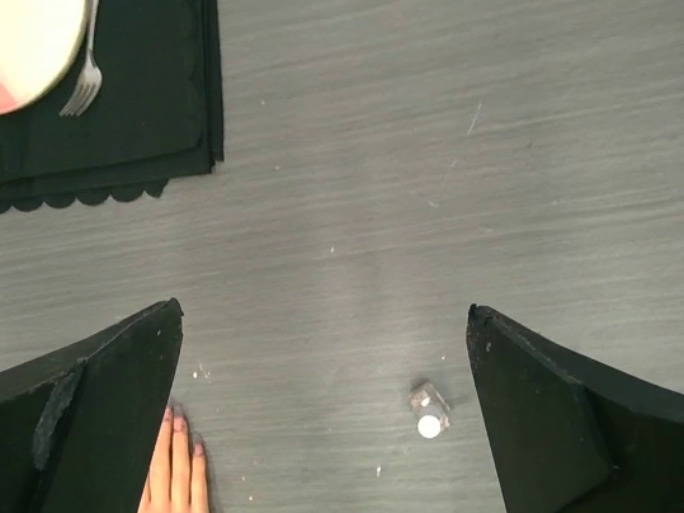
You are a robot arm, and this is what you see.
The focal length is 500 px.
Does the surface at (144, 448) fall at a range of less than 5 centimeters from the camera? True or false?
false
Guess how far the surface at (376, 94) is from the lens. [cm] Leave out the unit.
44.0
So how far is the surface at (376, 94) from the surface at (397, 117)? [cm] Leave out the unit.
2.9
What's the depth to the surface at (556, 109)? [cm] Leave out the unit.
41.4
